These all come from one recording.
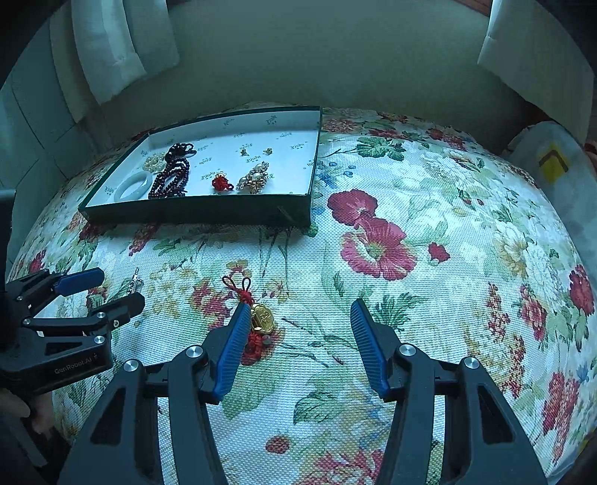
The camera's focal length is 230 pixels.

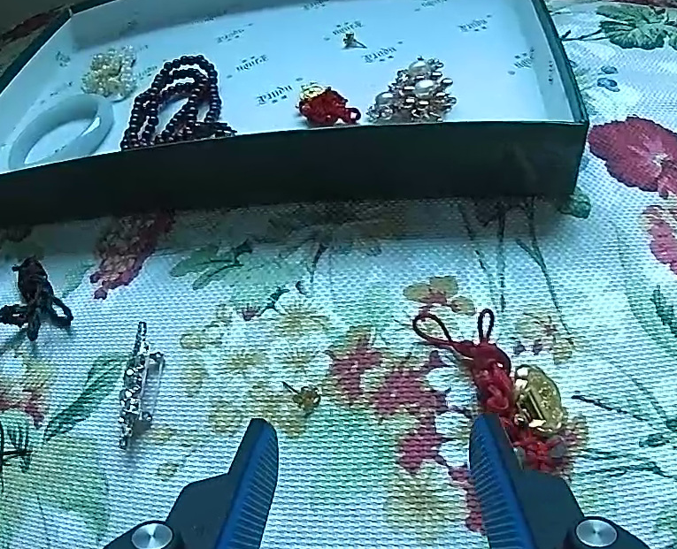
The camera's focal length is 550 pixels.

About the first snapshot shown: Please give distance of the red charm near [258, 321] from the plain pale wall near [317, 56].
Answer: approx. 543 mm
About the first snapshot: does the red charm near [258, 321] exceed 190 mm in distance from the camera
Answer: nope
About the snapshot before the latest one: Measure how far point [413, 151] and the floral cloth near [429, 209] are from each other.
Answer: approx. 120 mm
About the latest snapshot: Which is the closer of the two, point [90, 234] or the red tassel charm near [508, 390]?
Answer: the red tassel charm near [508, 390]
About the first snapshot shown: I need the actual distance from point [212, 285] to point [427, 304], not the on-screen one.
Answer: approx. 161 mm
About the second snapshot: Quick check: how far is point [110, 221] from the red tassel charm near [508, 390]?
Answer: approx. 183 mm
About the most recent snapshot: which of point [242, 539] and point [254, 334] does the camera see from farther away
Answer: point [254, 334]
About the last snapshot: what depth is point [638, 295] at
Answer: approx. 160 mm
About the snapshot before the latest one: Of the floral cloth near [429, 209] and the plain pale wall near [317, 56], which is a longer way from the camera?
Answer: the plain pale wall
